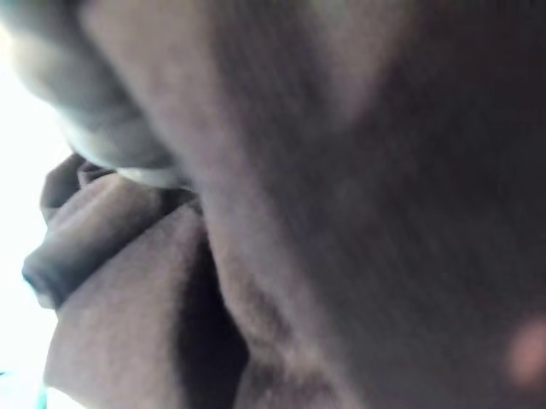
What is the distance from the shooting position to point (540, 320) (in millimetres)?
48

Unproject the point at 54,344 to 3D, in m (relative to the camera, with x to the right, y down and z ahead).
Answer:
(-0.051, 0.031, 0.061)

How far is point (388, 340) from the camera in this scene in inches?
2.16

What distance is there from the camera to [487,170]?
4.6 cm

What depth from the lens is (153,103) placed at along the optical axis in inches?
1.84

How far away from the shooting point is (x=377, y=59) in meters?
0.044

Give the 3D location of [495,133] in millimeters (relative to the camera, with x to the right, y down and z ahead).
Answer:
(40, -14, 44)

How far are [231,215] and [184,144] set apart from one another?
0.016 m

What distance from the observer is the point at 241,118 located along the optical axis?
50mm

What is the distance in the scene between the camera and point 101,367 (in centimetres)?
5.5

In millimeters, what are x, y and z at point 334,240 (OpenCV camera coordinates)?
(14, 5, 52)

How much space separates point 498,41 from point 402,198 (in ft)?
0.094

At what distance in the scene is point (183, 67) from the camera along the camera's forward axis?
0.157 ft

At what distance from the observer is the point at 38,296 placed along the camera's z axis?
0.063 metres

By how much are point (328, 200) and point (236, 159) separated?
0.068ft

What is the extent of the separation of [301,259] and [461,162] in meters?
0.034

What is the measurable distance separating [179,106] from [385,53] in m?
0.039
